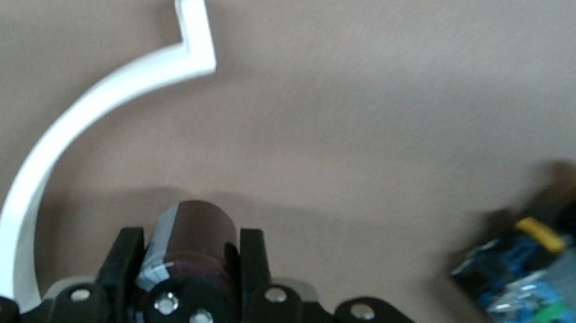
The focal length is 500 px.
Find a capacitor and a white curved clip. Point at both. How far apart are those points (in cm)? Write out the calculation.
Capacitor: at (184, 281), depth ≈ 13.1 cm
White curved clip: at (56, 137), depth ≈ 15.7 cm
Offset across the image ≈ 5.5 cm
Depth offset = 15.7 - 13.1 = 2.6 cm
Total distance = √(offset across the image² + depth offset²) = √(5.5² + 2.6²) = 6.1 cm
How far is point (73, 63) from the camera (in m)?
0.18
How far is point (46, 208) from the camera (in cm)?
18.3
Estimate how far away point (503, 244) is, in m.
0.20
